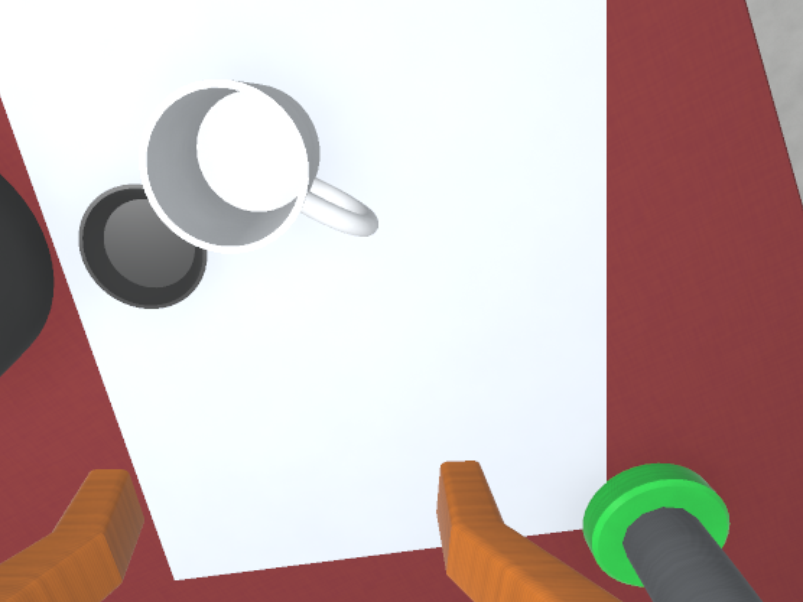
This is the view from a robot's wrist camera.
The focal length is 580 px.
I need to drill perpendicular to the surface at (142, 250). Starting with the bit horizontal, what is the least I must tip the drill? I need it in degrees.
90
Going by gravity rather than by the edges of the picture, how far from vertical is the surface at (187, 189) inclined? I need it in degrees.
0
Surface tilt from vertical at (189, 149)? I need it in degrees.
1
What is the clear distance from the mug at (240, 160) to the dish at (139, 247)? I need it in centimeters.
1.1
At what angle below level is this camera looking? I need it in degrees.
70
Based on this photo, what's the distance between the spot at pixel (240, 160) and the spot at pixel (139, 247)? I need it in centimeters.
7.7
